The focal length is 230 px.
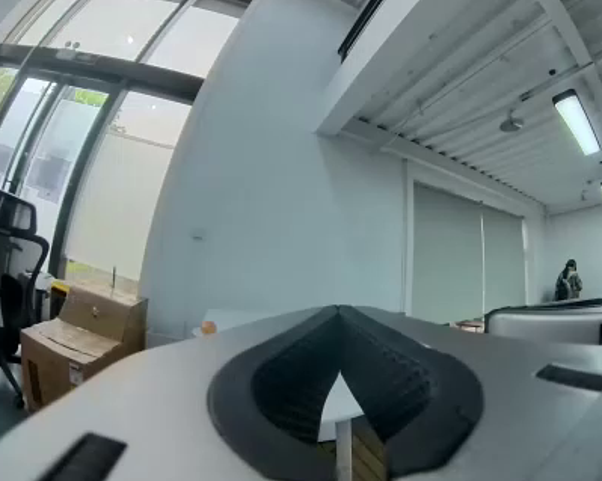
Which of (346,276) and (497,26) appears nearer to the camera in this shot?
(497,26)

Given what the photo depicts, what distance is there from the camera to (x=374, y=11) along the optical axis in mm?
1400

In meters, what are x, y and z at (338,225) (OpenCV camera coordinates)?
(0.335, -0.130, 2.024)

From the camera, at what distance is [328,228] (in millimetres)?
1997

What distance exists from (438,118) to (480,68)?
71.7 centimetres

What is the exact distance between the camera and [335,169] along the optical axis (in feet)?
6.73

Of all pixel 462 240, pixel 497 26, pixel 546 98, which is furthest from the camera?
pixel 462 240

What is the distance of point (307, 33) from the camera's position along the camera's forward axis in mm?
2056

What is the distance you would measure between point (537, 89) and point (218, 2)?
412.1 centimetres

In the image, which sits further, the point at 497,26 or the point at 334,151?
the point at 334,151

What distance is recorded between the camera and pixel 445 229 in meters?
2.68

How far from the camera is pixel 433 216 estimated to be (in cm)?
262.8

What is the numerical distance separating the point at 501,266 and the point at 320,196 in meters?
3.46

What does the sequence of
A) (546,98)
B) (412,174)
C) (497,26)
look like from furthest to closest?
(412,174)
(546,98)
(497,26)

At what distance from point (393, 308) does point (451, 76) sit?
215.6cm

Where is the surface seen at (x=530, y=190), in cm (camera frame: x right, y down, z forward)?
(407.6, -68.0, 277.8)

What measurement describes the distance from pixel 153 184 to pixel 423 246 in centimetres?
294.7

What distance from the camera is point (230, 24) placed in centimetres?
218.1

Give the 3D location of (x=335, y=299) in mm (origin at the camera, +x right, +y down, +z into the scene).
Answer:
(289, 515, 1980)

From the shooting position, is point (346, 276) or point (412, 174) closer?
point (346, 276)

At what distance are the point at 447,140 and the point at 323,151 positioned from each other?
1474 millimetres

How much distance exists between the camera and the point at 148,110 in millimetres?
1912

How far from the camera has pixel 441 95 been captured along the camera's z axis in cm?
140.6
